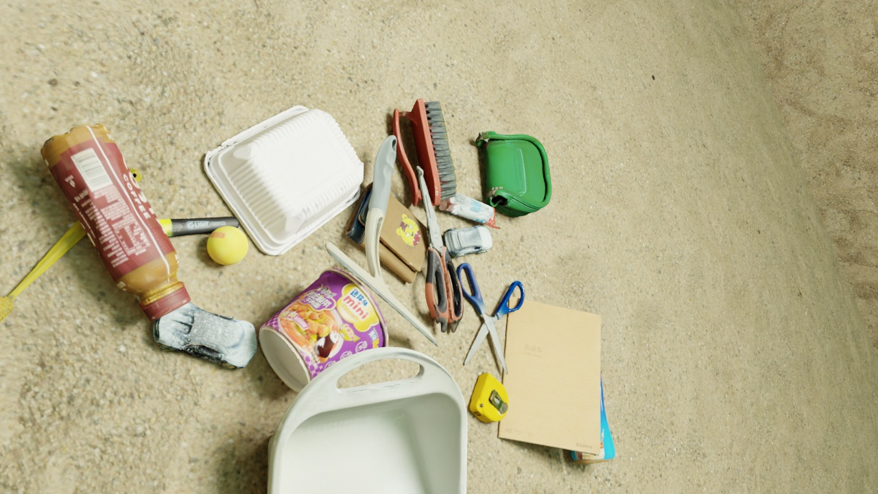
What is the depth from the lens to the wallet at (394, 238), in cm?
81.1
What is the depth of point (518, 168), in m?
0.955
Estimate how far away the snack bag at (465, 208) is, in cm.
92.2
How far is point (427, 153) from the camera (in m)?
0.843
